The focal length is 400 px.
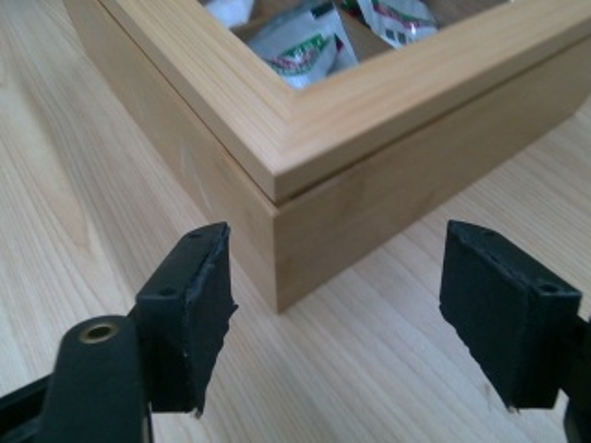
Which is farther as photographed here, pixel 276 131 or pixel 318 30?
pixel 318 30

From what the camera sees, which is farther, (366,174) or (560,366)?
(366,174)

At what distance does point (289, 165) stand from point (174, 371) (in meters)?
0.056

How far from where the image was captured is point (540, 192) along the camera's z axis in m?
0.213

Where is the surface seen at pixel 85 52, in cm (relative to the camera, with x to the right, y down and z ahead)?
(-13.9, -11.3, 26.8)

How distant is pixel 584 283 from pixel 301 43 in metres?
0.168

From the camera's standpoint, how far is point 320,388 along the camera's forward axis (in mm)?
156

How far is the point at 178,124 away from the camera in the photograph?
5.99 inches

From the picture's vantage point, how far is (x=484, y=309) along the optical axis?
0.079 metres

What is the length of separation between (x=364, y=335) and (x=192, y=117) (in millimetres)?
109

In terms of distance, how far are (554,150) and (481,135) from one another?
96 mm

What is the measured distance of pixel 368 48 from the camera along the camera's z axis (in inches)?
6.30

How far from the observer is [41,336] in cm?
16.5

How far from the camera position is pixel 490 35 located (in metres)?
0.138

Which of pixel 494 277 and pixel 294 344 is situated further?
pixel 294 344

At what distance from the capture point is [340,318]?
0.171 metres

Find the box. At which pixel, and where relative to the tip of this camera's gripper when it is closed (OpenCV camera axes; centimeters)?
(392, 157), offset (2.1, -2.7, 1.9)

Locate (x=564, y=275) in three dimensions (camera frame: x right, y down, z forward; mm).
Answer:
(126, 26, 185)
